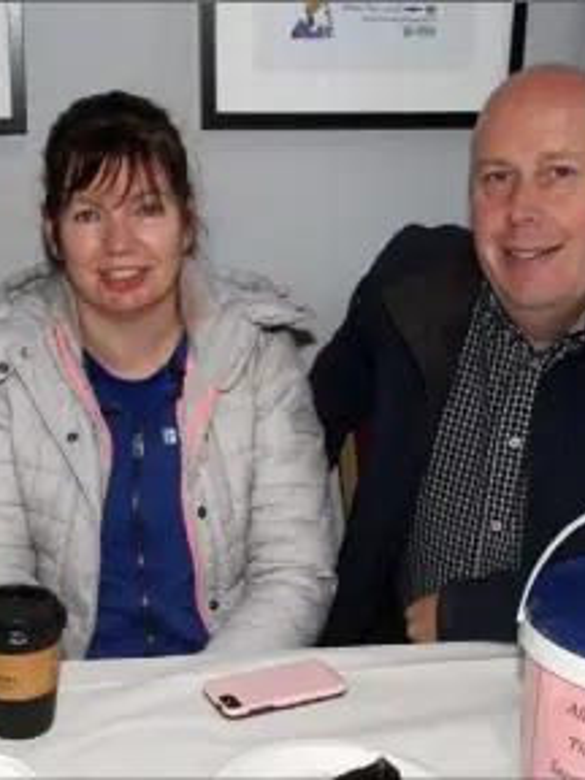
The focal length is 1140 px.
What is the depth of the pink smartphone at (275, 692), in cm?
110.4
